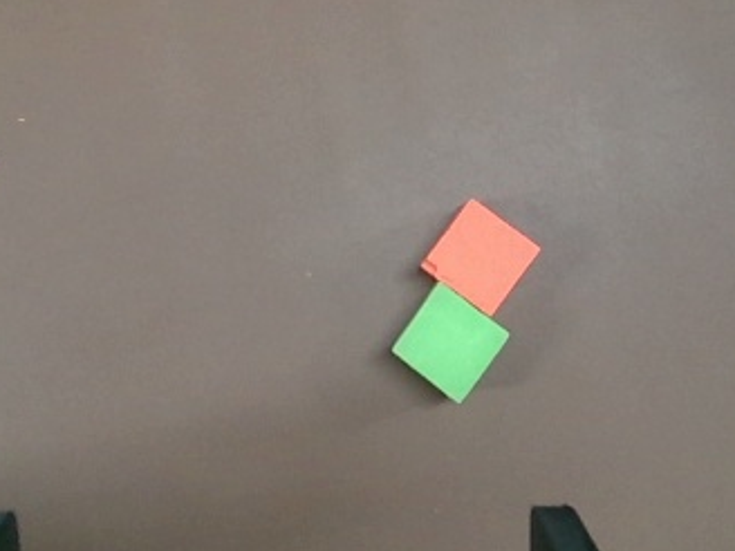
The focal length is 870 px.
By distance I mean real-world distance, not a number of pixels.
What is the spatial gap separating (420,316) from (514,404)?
0.372 feet

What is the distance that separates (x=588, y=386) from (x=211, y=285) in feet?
0.959

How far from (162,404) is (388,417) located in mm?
173

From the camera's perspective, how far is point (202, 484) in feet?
2.188

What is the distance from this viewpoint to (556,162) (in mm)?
657

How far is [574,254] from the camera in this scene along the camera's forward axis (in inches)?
25.83

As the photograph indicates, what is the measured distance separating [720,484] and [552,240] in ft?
0.701

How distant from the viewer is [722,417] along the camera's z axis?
65.1cm

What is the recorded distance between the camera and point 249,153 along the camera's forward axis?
2.187 ft

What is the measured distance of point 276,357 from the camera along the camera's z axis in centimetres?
66.5

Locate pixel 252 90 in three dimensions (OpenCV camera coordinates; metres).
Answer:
(-0.090, -0.145, 0.667)

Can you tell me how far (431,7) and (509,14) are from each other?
6.0 centimetres

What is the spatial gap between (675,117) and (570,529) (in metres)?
0.572

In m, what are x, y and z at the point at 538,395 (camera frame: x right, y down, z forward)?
(0.127, 0.088, 0.657)

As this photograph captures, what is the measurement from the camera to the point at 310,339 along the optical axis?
0.664m

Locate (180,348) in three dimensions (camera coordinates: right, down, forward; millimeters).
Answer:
(-144, 55, 668)

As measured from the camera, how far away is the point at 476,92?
660 millimetres

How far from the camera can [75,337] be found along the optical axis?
671mm
